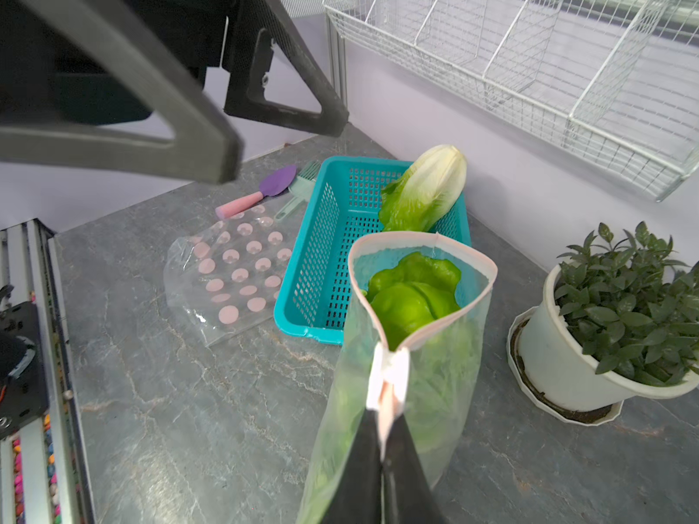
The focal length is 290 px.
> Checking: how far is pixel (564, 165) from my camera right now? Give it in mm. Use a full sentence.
Pixel (564, 165) has a depth from the camera of 439 millimetres.
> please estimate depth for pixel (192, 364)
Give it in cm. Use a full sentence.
Pixel (192, 364) has a depth from the camera of 46 centimetres.
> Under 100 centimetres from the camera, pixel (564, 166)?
Yes
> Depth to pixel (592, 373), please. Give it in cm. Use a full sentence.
Pixel (592, 373) appears at a camera distance of 29 centimetres.
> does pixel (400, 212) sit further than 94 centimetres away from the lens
No
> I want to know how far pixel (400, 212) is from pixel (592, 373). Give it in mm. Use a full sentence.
A straight line from pixel (400, 212) to pixel (592, 373) would be 340 millimetres long.
